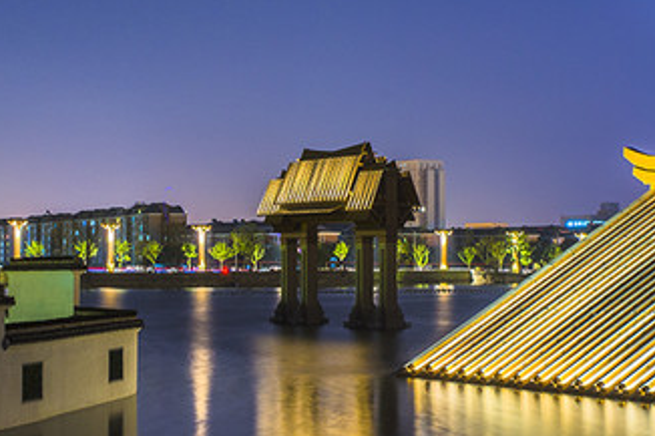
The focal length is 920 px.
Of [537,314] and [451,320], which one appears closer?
[537,314]

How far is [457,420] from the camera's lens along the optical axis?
1077 inches

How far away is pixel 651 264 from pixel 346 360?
1515 cm

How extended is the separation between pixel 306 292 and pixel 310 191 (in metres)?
7.88

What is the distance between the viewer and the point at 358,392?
3370 cm

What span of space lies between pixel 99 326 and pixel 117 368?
221cm

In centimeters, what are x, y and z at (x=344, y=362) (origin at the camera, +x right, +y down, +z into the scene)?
(88, 689, 4399)

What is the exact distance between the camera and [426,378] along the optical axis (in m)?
37.0

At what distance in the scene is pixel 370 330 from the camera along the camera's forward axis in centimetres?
6317

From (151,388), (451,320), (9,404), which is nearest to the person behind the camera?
(9,404)

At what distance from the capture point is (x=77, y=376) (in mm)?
29517

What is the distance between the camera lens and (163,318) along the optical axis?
79746mm

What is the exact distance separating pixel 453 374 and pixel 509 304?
7749 millimetres

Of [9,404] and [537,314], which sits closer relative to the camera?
[9,404]

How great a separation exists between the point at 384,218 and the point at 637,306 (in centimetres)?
2680

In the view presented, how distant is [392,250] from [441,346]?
934 inches

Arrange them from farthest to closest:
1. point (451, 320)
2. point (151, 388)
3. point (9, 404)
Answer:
point (451, 320) > point (151, 388) > point (9, 404)

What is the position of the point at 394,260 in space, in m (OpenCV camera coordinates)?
(4.83, 2.97, 64.69)

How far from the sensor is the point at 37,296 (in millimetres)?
34312

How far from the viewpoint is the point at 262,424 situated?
2726 centimetres

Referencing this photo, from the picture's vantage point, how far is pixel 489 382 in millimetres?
35168

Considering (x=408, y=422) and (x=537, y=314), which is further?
(x=537, y=314)

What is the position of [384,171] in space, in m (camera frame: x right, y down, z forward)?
(3.94, -3.13, 61.90)
